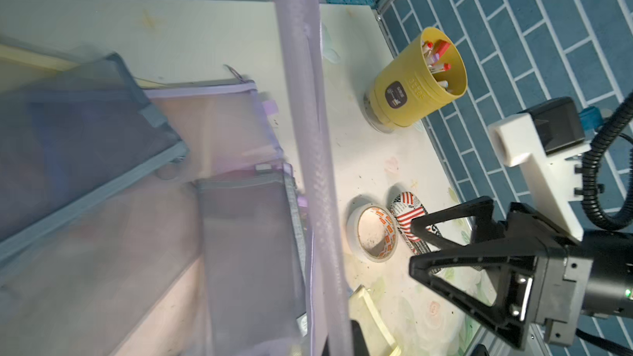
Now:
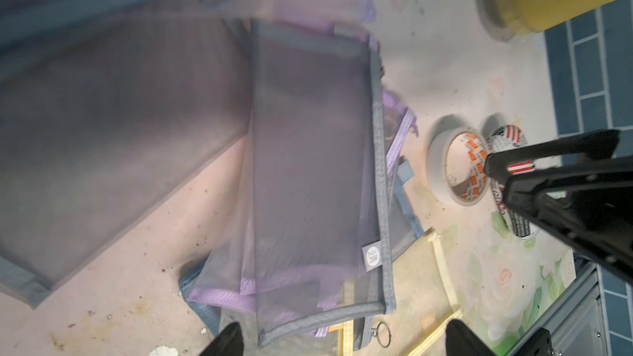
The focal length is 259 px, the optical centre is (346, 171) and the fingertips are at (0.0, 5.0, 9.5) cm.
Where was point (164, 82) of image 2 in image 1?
[136, 236]
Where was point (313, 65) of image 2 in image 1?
[243, 197]
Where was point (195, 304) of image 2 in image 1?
out of view
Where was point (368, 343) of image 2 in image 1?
out of view
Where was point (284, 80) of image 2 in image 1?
[223, 212]
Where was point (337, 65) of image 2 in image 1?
[260, 191]
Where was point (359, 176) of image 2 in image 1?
[289, 263]
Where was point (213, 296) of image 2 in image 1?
out of view
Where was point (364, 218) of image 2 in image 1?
[296, 295]
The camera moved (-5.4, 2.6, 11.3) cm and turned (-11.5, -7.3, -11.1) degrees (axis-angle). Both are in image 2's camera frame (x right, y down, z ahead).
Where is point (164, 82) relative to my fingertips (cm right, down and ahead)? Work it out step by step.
Same point in image 1: (136, 236)
Lens distortion: small, but non-square pixels can throw off triangulation
Depth by eye ≈ 18.8 cm
Right of the camera ≈ -13.2 cm
Down from the camera ≈ -6.1 cm
Offset = (right, down, depth) − fingertips = (-13.2, -6.1, 18.8) − (0.0, 5.0, 9.5) = (-13.2, -11.1, 9.3) cm
Between the fingers? no
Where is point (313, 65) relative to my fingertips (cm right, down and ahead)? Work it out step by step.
Same point in image 1: (243, 197)
Lens distortion: small, but non-square pixels can throw off triangulation
Depth by eye ≈ 21.6 cm
Right of the camera ≈ -2.8 cm
Down from the camera ≈ -8.3 cm
Offset = (right, down, depth) − fingertips = (-2.8, -8.3, 21.6) − (0.0, 5.0, 9.5) = (-2.8, -13.3, 12.1) cm
Between the fingers? no
